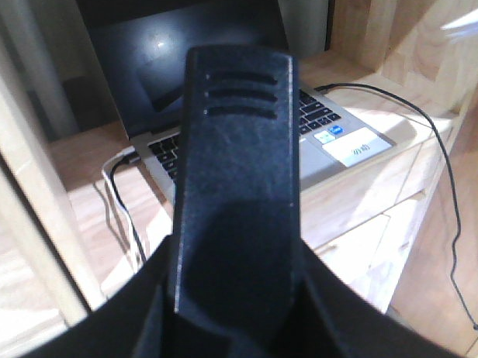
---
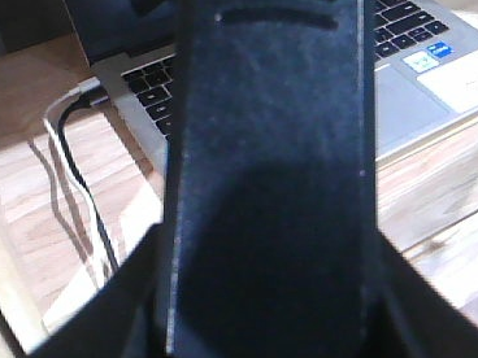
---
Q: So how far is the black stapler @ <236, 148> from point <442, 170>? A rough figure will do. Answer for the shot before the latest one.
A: Somewhere around 27 inches.
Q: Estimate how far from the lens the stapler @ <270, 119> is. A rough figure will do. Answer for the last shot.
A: 4 inches.
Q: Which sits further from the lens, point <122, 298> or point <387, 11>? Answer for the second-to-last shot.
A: I'd go with point <387, 11>.
